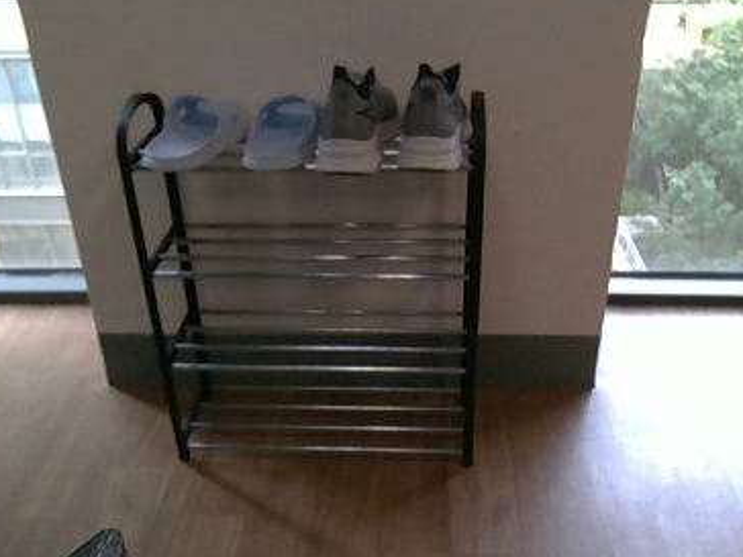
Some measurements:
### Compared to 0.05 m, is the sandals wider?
Yes

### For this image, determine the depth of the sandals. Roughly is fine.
The depth is 1.2 m.

